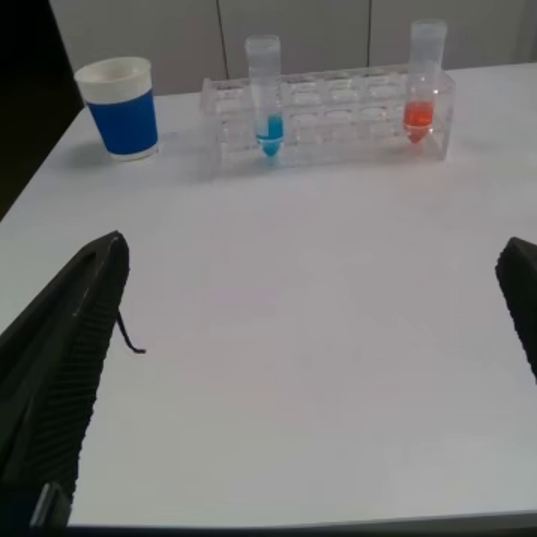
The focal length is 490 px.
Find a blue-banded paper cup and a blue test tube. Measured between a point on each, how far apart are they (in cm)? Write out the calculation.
Blue-banded paper cup: pixel (114, 81), depth: about 47.4 cm
Blue test tube: pixel (261, 44), depth: about 43.4 cm
Offset across the image: about 14.6 cm
Depth offset = 47.4 - 43.4 = 4.0 cm
Total distance = sqrt(offset across the image^2 + depth offset^2) = sqrt(14.6^2 + 4.0^2) = 15.1 cm
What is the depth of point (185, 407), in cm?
29.1
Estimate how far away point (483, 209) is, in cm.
41.5
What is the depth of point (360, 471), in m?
0.253
